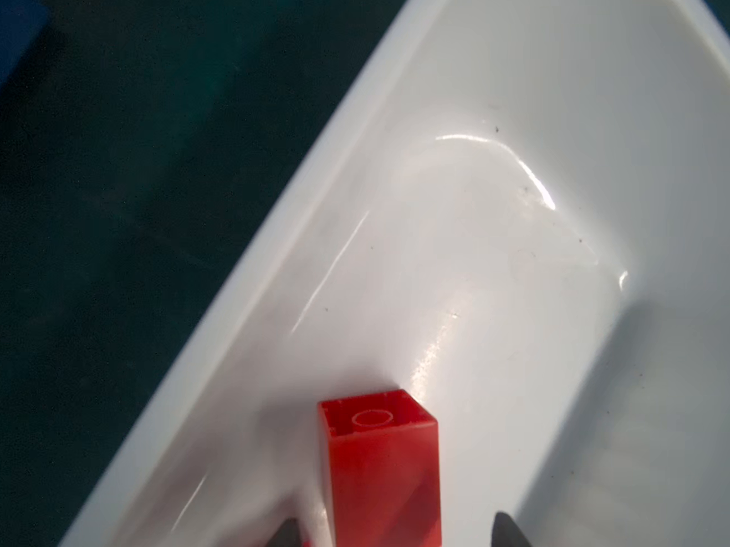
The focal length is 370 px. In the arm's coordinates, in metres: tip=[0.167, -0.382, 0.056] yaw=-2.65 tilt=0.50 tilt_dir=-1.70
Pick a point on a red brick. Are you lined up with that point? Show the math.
Red brick: pixel (374, 472)
Where the gripper would land: (379, 506)
Error right in the image ≈ -0.001 m
Error up in the image ≈ 0.009 m
Image right, in the arm's axes = (cos(yaw), sin(yaw)) = (cos(-2.65), sin(-2.65)) = (-0.882, -0.472)
Image up, in the arm's axes = (-sin(yaw), cos(yaw)) = (0.472, -0.882)
Move = error right × image right + error up × image up = -0.001 × (-0.882, -0.472) + 0.009 × (0.472, -0.882) = (0.005, -0.007) m
Goal = tip + move = (0.167, -0.382) + (0.005, -0.007) = (0.172, -0.389) m
Length of the move = √(0.005² + (-0.007)²) = 0.009 m
Lined up (within 0.02 m)? 0.009 < 0.02, so yes
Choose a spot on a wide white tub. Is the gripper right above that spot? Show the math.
Wide white tub: pixel (560, 242)
Where the gripper would land: (379, 506)
Error right in the image ≈ 0.083 m
Error up in the image ≈ 0.074 m
Image right, in the arm's axes = (cos(yaw), sin(yaw)) = (cos(-2.65), sin(-2.65)) = (-0.882, -0.472)
Image up, in the arm's axes = (-sin(yaw), cos(yaw)) = (0.472, -0.882)
Move = error right × image right + error up × image up = 0.083 × (-0.882, -0.472) + 0.074 × (0.472, -0.882) = (-0.038, -0.104) m
Goal = tip + move = (0.167, -0.382) + (-0.038, -0.104) = (0.129, -0.486) m
Length of the move = √((-0.038)² + (-0.104)²) = 0.111 m
Lined up (within 0.02 m)? 0.111 ≥ 0.02, so no
